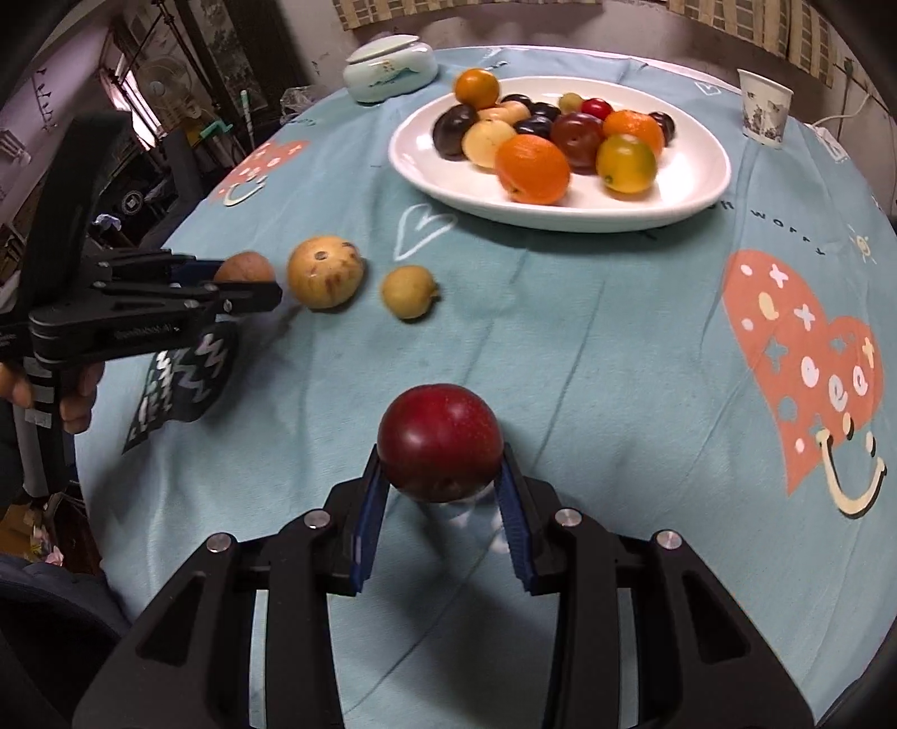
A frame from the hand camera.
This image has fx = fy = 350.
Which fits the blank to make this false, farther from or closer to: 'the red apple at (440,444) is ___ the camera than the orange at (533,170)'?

farther from

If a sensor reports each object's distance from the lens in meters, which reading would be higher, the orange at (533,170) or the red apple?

the orange

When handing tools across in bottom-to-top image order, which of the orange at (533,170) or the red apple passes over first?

the red apple

